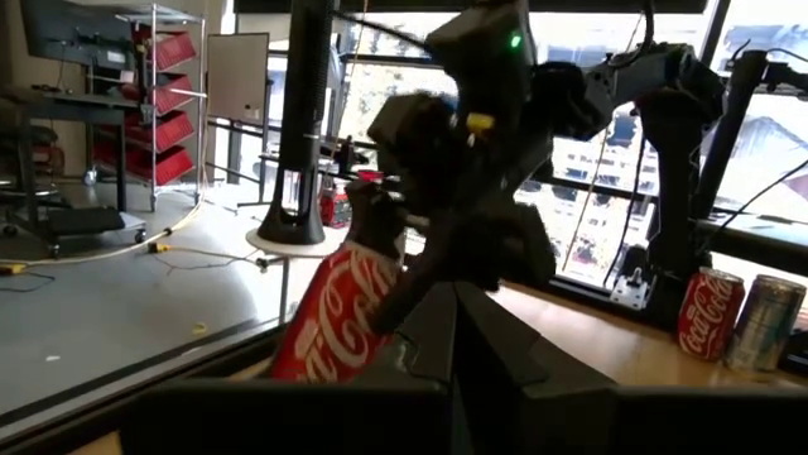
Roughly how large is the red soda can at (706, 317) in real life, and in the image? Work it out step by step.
Real span: about 12.5 cm
Edge pixels: (694, 356), (722, 272)
Span in the image = sqrt((722 - 694)^2 + (356 - 272)^2) = 89 px
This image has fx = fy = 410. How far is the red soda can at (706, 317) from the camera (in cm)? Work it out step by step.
Depth = focal length * real span / span in the image = 410 * 12.5 / 89 = 57.6 cm
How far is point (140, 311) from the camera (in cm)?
208.6
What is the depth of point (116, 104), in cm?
268.7
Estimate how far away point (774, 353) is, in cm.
53.6
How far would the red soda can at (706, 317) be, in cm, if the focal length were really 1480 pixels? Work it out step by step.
Depth = focal length * real span / span in the image = 1480 * 12.5 / 89 = 207.9 cm
